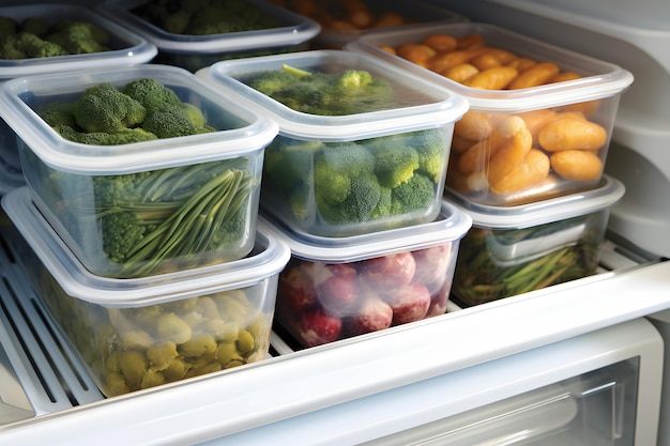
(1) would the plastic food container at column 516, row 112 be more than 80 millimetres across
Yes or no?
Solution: Yes
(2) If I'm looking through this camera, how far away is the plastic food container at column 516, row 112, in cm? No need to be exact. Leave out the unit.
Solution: 88
